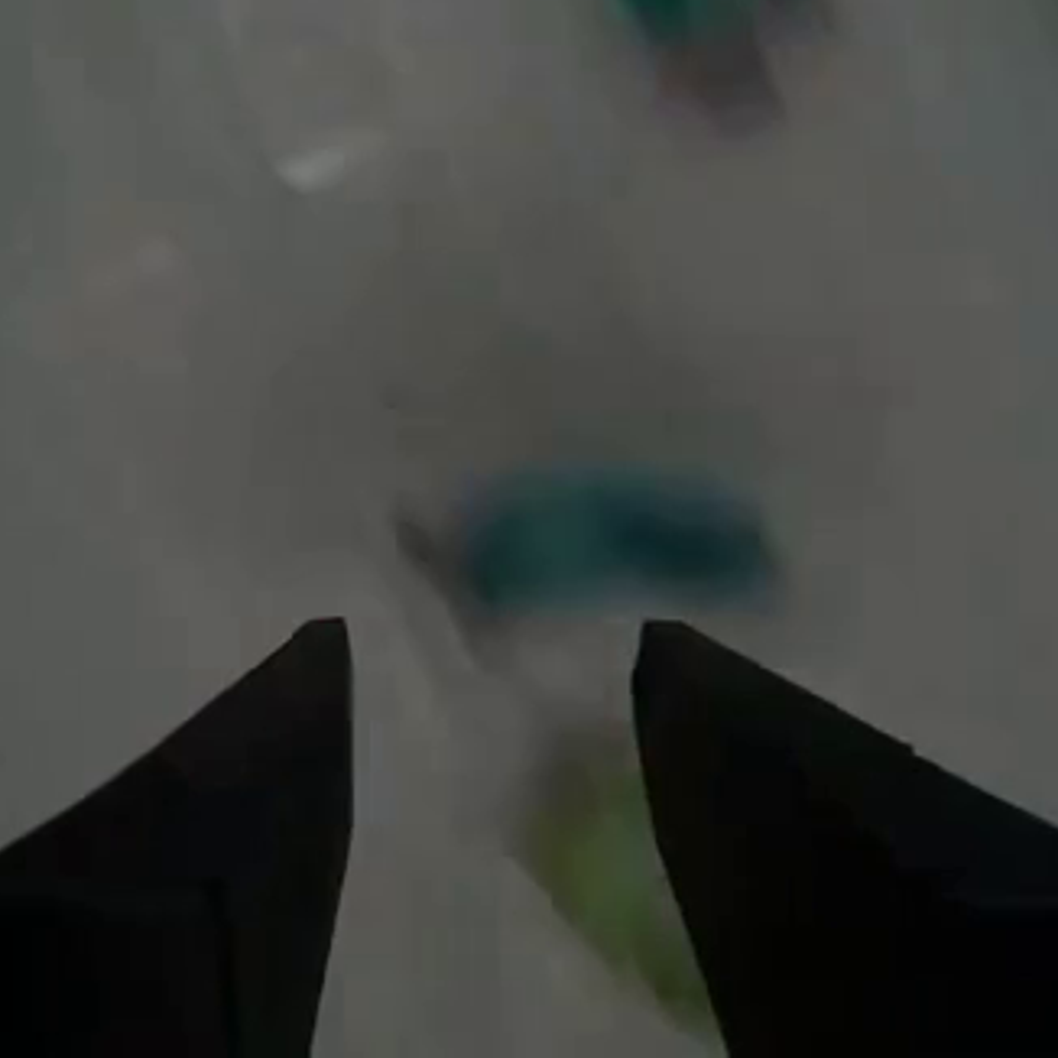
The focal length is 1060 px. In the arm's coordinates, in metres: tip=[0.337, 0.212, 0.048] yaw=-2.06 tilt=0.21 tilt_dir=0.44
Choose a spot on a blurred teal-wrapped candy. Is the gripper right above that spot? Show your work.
Blurred teal-wrapped candy: pixel (608, 540)
Going straight down, the gripper lands at: (534, 526)
Error right in the image ≈ 0.011 m
Error up in the image ≈ -0.001 m
Image right, in the arm's axes = (cos(yaw), sin(yaw)) = (cos(-2.06), sin(-2.06)) = (-0.470, -0.883)
Image up, in the arm's axes = (-sin(yaw), cos(yaw)) = (0.883, -0.470)
Move = error right · image right + error up · image up = 0.011 · (-0.470, -0.883) + (-0.001) · (0.883, -0.470) = (-0.006, -0.009) m
Goal = tip + move = (0.337, 0.212) + (-0.006, -0.009) = (0.331, 0.203) m
Length of the move = √((-0.006)² + (-0.009)²) = 0.011 m
Lined up (within 0.02 m)? 0.011 < 0.02, so yes
